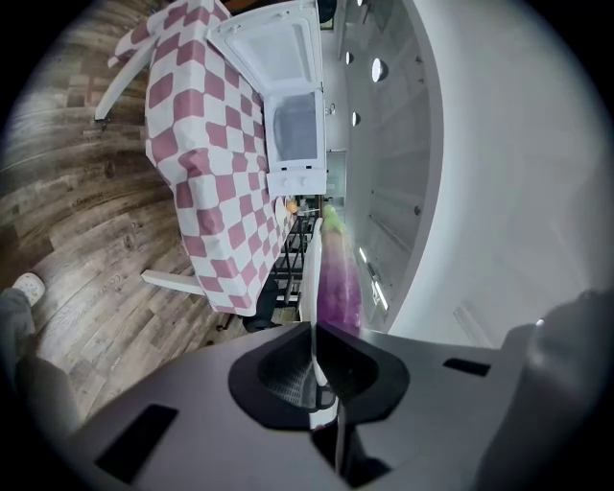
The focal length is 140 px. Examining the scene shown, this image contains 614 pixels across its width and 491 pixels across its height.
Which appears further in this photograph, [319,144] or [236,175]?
[319,144]

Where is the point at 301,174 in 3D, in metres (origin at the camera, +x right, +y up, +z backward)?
(-0.031, 0.292, -0.536)

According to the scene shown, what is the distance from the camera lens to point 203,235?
31.3cm

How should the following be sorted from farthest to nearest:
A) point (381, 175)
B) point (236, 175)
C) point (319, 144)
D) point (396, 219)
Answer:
point (381, 175), point (396, 219), point (319, 144), point (236, 175)

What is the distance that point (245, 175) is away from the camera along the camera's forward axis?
415mm

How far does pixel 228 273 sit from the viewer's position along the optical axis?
14.58 inches

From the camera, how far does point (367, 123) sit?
3.708 meters

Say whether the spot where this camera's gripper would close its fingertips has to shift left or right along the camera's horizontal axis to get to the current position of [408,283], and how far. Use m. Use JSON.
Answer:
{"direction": "right", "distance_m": 1.318}

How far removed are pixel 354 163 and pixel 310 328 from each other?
581.6 cm

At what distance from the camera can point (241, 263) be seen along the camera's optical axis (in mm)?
412

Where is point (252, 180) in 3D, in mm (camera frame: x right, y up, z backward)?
(-201, 238, -468)

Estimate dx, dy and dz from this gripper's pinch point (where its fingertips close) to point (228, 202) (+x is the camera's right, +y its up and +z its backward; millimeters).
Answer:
(-221, 173, -236)

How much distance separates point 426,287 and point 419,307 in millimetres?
422

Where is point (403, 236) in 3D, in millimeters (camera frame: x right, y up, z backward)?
(2430, 295, -3366)

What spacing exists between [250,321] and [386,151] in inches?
203.73

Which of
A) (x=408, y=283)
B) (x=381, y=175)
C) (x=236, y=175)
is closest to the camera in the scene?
(x=236, y=175)

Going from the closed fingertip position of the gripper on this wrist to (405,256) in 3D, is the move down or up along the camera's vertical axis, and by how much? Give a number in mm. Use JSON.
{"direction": "down", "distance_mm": 171}

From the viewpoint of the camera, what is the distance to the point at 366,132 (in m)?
3.949

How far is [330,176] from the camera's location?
5839 millimetres

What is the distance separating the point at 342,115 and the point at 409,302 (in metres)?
5.986

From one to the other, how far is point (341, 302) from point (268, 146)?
0.648 meters

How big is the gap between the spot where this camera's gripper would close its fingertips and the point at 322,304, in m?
0.009

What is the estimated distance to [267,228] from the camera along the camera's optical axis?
61.5 centimetres

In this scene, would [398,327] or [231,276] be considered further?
[398,327]

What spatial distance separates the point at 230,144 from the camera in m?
0.319

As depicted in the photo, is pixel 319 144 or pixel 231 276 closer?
pixel 231 276

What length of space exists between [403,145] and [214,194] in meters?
4.273
